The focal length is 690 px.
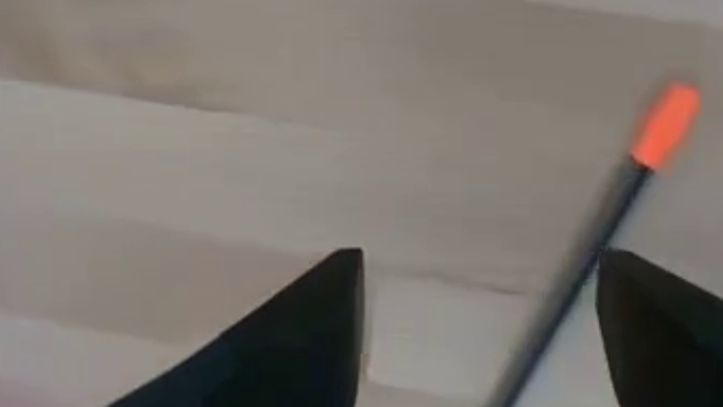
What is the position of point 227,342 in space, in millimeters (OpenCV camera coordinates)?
(-14, 14, 73)

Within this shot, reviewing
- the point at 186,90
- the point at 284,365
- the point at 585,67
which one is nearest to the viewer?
the point at 284,365

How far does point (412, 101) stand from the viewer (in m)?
0.21

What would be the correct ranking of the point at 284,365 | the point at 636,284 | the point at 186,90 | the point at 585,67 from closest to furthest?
the point at 284,365 → the point at 636,284 → the point at 585,67 → the point at 186,90

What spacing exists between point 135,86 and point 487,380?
15.6 cm

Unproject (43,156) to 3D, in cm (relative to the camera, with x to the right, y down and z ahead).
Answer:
(-11.0, -1.7, 25.0)

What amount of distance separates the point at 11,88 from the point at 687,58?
0.721 feet

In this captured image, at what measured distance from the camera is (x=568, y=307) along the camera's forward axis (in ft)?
0.74

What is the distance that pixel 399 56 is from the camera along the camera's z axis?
0.21m

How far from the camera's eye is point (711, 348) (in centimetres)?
7.0

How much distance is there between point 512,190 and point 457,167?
0.02 metres

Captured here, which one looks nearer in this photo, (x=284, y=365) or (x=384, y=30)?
(x=284, y=365)

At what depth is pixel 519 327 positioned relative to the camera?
234mm

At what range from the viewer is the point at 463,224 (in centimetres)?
22.5

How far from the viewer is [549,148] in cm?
20.9

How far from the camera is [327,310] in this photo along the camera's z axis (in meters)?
0.08

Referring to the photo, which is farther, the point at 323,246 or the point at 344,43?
the point at 323,246

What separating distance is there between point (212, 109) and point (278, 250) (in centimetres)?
5.3

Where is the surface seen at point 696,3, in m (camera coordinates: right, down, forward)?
(0.095, -0.057, 0.184)

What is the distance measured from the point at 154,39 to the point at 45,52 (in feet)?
0.13

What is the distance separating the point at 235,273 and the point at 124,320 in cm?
5.1

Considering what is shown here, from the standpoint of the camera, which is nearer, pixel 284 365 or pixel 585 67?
pixel 284 365

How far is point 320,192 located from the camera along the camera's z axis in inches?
9.13
